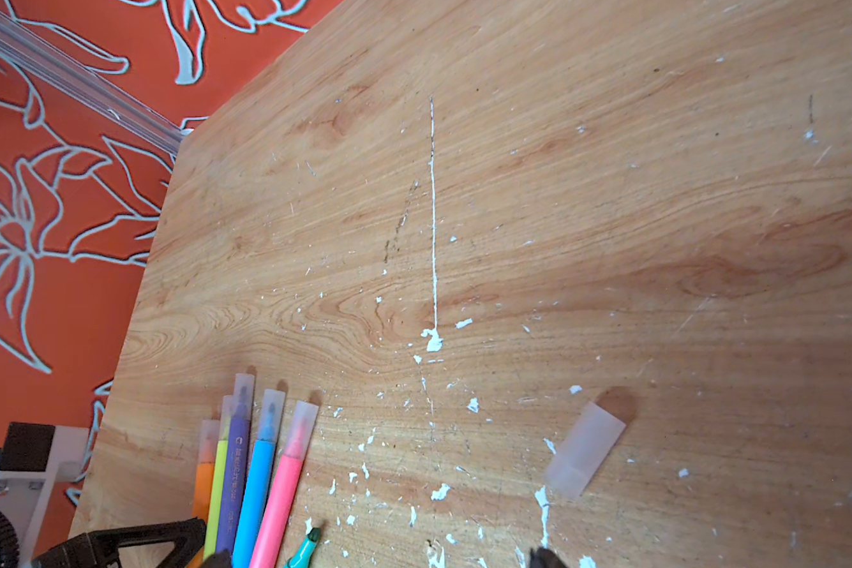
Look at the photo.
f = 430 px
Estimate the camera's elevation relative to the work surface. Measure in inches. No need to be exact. 8 in.
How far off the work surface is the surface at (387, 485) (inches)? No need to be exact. 0 in.
